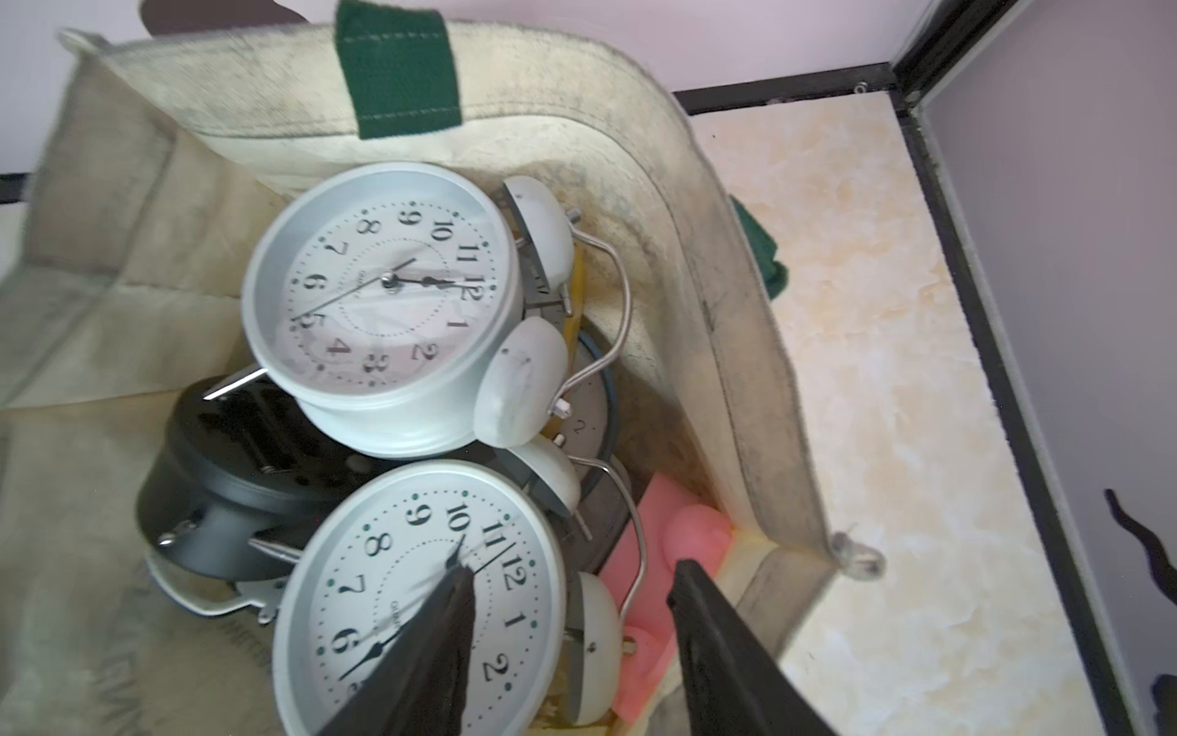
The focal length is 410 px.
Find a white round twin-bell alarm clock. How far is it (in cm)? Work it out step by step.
Pixel: (390, 333)
Endpoints: (284, 210), (540, 429)
Apparent size = sqrt((540 - 284)^2 + (429 - 210)^2) = 337 px
Actual size: about 12.2 cm
Distance = focal length * actual size / apparent size = 410 * 12.2 / 337 = 14.8 cm
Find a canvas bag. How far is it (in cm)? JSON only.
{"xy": [202, 126], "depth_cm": 14.5}
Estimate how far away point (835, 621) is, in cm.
29.7
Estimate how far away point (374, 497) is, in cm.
14.9
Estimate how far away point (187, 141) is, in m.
0.147
